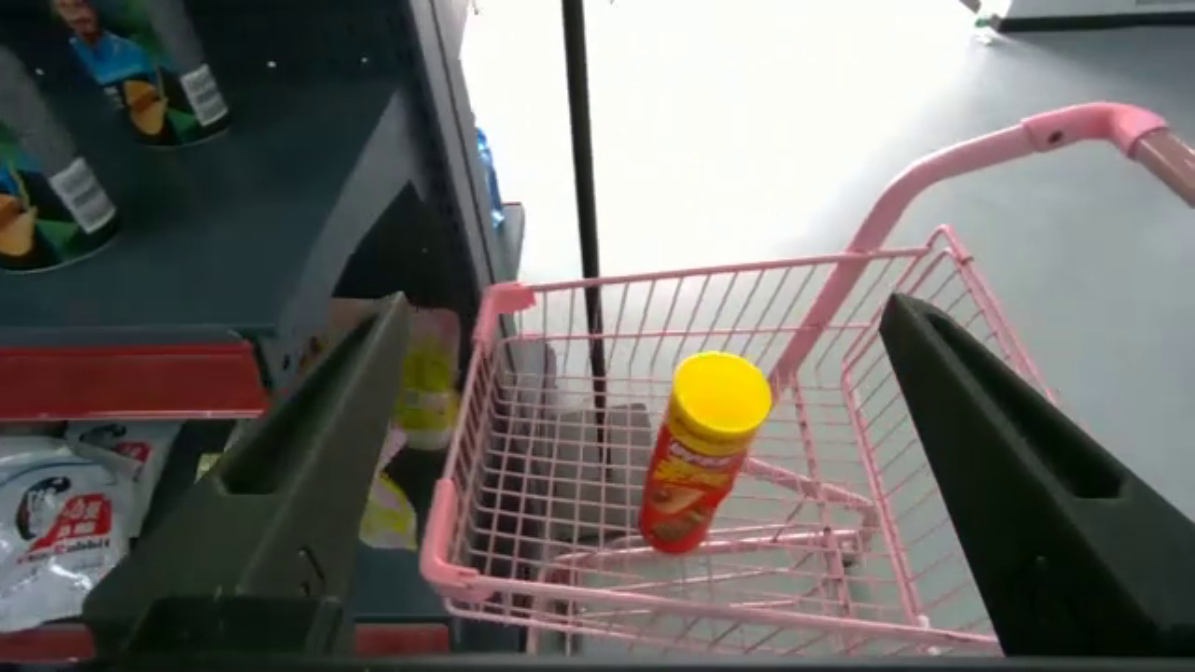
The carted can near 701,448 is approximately 6 centimeters in width.
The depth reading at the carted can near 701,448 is 41 centimeters.
